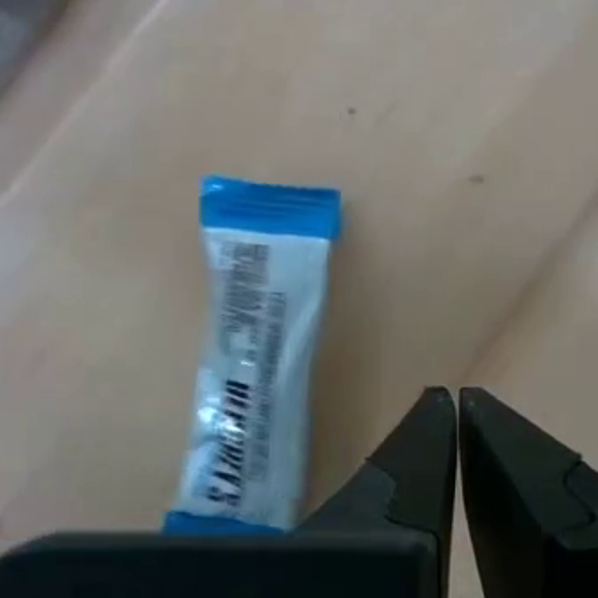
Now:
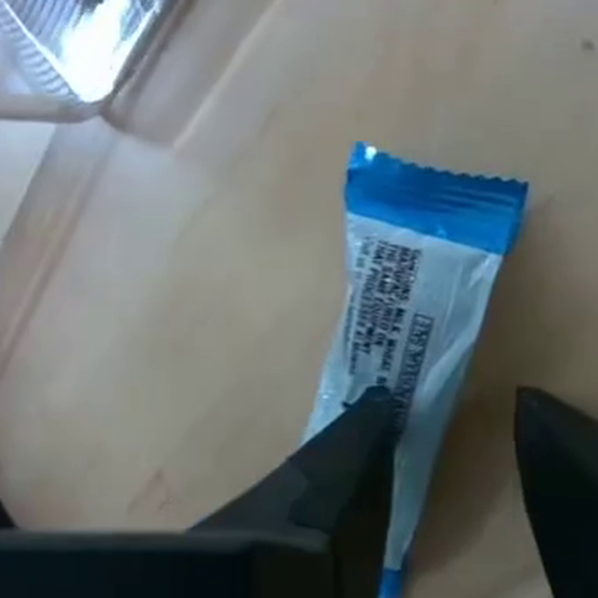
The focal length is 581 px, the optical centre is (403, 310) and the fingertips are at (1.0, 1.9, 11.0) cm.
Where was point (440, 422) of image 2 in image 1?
[300, 392]
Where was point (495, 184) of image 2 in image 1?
[315, 193]
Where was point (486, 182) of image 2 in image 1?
[309, 192]
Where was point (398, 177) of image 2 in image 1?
[244, 195]
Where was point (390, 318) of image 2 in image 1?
[253, 300]
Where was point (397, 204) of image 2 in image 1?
[244, 215]
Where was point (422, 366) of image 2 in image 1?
[281, 335]
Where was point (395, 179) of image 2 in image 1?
[241, 196]
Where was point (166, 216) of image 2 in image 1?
out of view
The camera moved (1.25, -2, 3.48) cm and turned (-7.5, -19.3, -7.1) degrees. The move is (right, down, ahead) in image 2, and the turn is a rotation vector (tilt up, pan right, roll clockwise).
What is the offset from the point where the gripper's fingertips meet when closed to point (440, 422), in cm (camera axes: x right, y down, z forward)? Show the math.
Match in image 1: (300, 392)
Lens distortion: small
Without the rotation = (300, 392) rotated by (7.5, 19.3, 7.1) degrees = (493, 314)
Disparity in y = 314 - 422 = -108 px
Pixels from centre = 314 - 310 = 4 px
Depth = (focal length · move down - pixels from centre · move ahead) / disparity = (581 · (-2) - 4 · 3.48) / (-108) = (-1162 - 13.92) / (-108) = -1175.92 / (-108) = 10.9 cm
Right of the camera = (x - centre x) · depth / focal length = (440 - 403) · 10.9 / 581 = 0.7 cm
Down from the camera = (y - centre y) · depth / focal length = (422 - 310) · 10.9 / 581 = 2.1 cm
Offset = (right, down, depth) - fingertips = (0.7, 2.1, 10.9) - (1.0, 1.9, 11.0) = (-0.3, 0.2, -0.1) cm
Between the fingers? yes
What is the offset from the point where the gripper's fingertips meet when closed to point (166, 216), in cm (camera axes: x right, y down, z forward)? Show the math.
Match in image 1: out of view, so can't triangulate
Estimated depth ≈ 14.8 cm
Right of the camera = (x - centre x) · depth / focal length = (166 - 403) · 14.8 / 581 = -6.0 cm
Down from the camera = (y - centre y) · depth / focal length = (216 - 310) · 14.8 / 581 = -2.4 cm
Offset = (right, down, depth) - fingertips = (-6.0, -2.4, 14.8) - (1.0, 1.9, 11.0) = (-7.0, -4.3, 3.8) cm
Between the fingers? no
